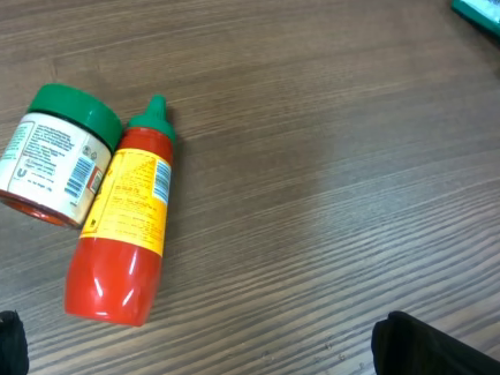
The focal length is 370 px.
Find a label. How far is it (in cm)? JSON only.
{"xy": [127, 219], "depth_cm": 24.6}
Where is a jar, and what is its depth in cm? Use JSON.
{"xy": [55, 159], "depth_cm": 23.6}
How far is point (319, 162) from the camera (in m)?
0.352
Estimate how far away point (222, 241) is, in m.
0.314
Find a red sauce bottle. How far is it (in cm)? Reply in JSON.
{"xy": [114, 274], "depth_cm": 23.6}
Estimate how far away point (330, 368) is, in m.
0.308
